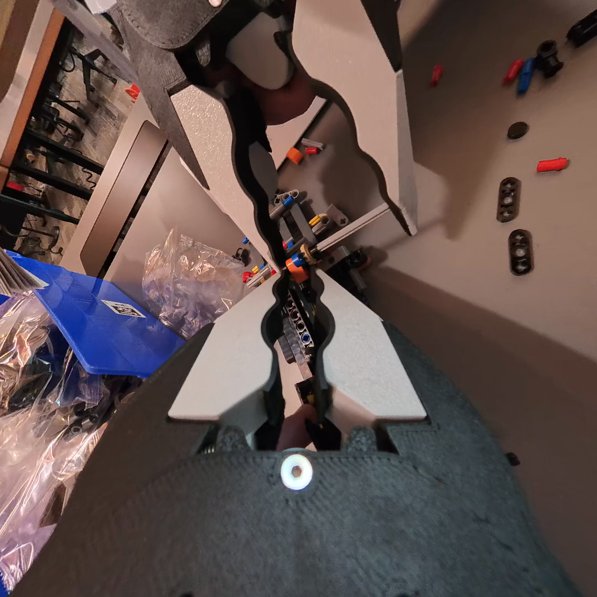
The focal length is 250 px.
How far back from the lens is point (x=505, y=244), in centimeters? 13
How far back from the lens is point (x=78, y=61), in centimeters? 300
How far back from the lens is point (x=85, y=93), in centimeters? 300
How far back from the lens is point (x=52, y=157), in centimeters? 297
